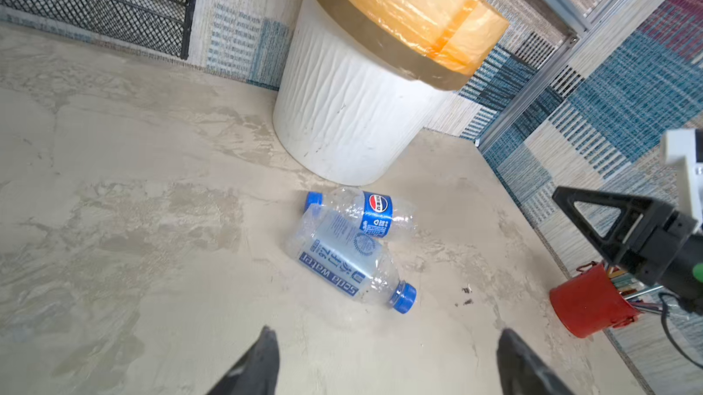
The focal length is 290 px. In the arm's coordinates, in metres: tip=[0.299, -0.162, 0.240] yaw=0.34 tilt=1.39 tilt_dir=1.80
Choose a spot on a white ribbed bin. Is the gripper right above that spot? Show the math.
White ribbed bin: pixel (350, 113)
Going straight down, the gripper lands: below the image
Gap right in the image: about 0.002 m
Gap up in the image: about 0.300 m
Image right, in the arm's axes = (cos(yaw), sin(yaw)) = (cos(0.34), sin(0.34)) = (0.943, 0.333)
Image up, in the arm's axes = (-sin(yaw), cos(yaw)) = (-0.333, 0.943)
Move = gap right * image right + gap up * image up = 0.002 * (0.943, 0.333) + 0.300 * (-0.333, 0.943) = (-0.098, 0.284) m
Goal = tip + move = (0.299, -0.162) + (-0.098, 0.284) = (0.201, 0.122) m
Length of the move = sqrt((-0.098)^2 + 0.284^2) = 0.300 m
Lined up (within 0.02 m)? 0.300 >= 0.02, so no
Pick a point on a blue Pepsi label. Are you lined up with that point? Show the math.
Blue Pepsi label: pixel (376, 222)
Going straight down, the gripper lands: below the image
Gap right in the image: about 0.086 m
Gap up in the image: about 0.226 m
Image right, in the arm's axes = (cos(yaw), sin(yaw)) = (cos(0.34), sin(0.34)) = (0.943, 0.333)
Image up, in the arm's axes = (-sin(yaw), cos(yaw)) = (-0.333, 0.943)
Move = gap right * image right + gap up * image up = 0.086 * (0.943, 0.333) + 0.226 * (-0.333, 0.943) = (0.006, 0.242) m
Goal = tip + move = (0.299, -0.162) + (0.006, 0.242) = (0.305, 0.080) m
Length of the move = sqrt(0.006^2 + 0.242^2) = 0.242 m
Lined up (within 0.02 m)? 0.242 >= 0.02, so no
